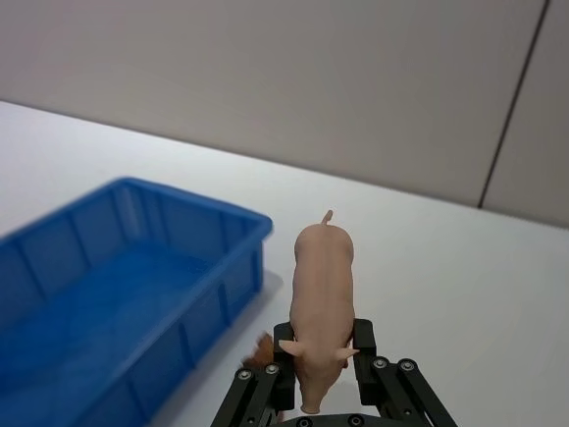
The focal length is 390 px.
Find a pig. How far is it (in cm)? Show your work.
Pixel: (321, 309)
Edges: (289, 313), (353, 310)
Apparent size = sqrt((353 - 289)^2 + (313 - 310)^2) = 64 px
Physical size ≈ 2.7 cm
Depth = focal length * physical size / apparent size = 390 * 2.7 / 64 = 16.5 cm
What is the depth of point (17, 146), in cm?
60.0
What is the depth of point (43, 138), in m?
0.626
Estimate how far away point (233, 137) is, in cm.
60.0
